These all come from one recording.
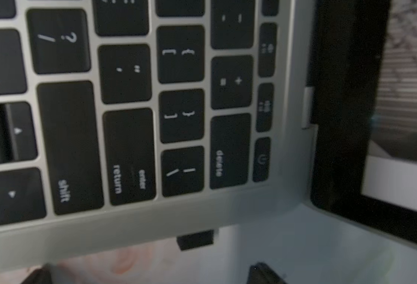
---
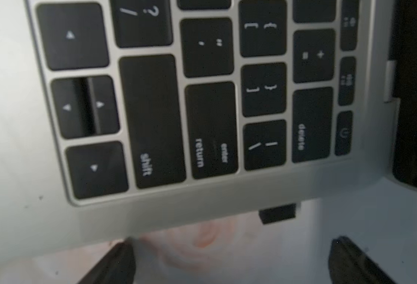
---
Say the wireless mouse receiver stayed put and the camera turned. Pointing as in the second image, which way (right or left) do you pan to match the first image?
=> Right
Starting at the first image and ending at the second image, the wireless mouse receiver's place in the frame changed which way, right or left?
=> Right
